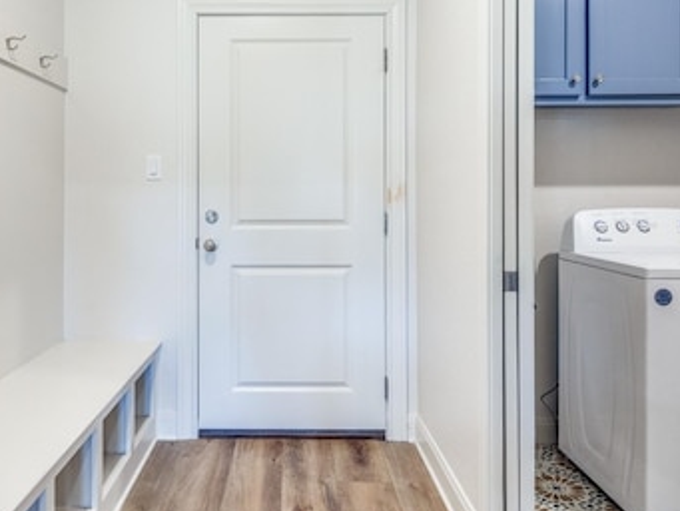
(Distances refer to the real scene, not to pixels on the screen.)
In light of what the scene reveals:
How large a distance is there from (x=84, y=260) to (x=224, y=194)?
2.37 feet

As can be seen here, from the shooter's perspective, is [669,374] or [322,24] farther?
[322,24]

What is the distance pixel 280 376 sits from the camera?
275 centimetres

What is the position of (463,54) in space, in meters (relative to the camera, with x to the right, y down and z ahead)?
(0.39, -0.66, 1.90)

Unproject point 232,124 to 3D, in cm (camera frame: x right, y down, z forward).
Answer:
(-51, -61, 262)

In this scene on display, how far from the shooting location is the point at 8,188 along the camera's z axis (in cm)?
204

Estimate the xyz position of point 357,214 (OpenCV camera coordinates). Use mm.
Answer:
(70, -197, 2708)

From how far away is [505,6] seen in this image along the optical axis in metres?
1.64

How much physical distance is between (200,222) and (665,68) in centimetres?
204

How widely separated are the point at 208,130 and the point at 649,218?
190cm

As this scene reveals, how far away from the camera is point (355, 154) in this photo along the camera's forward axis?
2677 millimetres

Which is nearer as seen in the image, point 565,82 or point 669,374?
point 669,374

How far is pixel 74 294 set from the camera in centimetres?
261

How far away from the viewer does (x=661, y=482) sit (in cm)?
203

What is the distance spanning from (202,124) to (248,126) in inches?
8.4

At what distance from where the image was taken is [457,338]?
2.07 metres

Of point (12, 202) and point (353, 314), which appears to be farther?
point (353, 314)

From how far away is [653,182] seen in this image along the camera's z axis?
273 centimetres

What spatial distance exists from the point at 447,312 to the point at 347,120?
3.30ft

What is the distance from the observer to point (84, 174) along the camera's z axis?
2.57 m

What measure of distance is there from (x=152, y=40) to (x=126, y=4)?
0.21m
